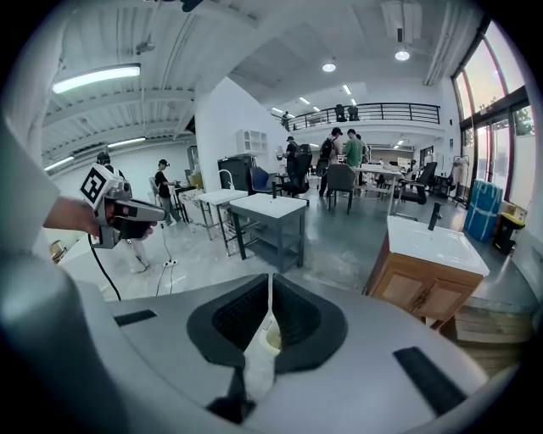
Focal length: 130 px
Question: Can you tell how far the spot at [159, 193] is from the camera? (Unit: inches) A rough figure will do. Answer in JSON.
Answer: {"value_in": 96}

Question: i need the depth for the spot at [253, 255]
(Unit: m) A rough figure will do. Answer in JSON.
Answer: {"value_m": 1.67}

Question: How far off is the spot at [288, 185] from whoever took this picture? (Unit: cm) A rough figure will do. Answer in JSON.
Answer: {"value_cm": 217}

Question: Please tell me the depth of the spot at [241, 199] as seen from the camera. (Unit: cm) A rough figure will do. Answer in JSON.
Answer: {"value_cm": 143}

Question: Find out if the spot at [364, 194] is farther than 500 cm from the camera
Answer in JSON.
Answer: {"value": false}

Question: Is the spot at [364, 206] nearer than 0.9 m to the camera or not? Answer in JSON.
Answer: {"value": false}

